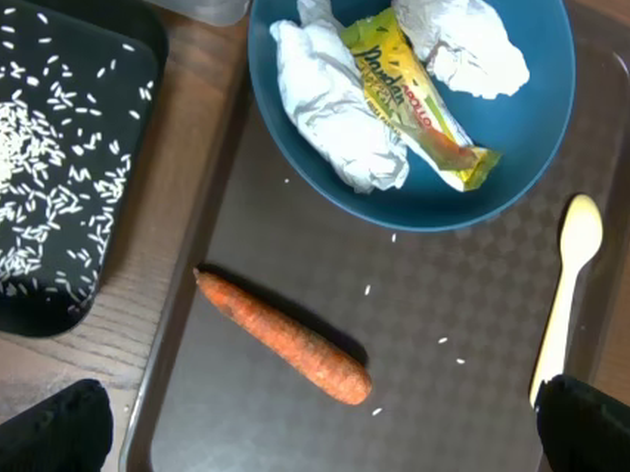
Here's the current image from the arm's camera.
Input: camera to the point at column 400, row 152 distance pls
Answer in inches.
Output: I'd say 11.5 in.
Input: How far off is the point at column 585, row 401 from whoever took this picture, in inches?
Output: Maybe 3.2 in.
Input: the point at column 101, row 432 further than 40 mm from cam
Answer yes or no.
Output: yes
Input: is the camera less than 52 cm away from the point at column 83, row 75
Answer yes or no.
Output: yes
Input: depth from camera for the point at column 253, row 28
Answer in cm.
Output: Roughly 25.8 cm.
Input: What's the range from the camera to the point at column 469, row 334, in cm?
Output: 33.4 cm or so.
